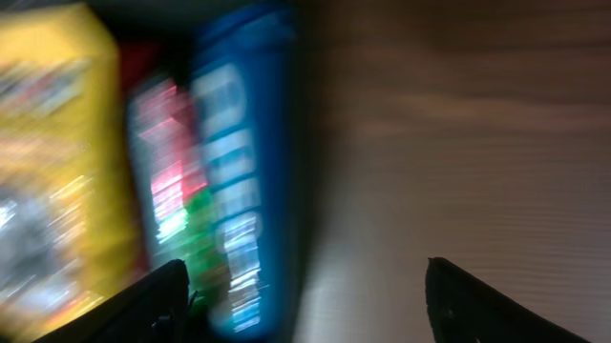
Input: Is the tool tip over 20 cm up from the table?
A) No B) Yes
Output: A
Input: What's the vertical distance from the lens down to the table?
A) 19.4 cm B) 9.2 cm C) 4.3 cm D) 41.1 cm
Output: A
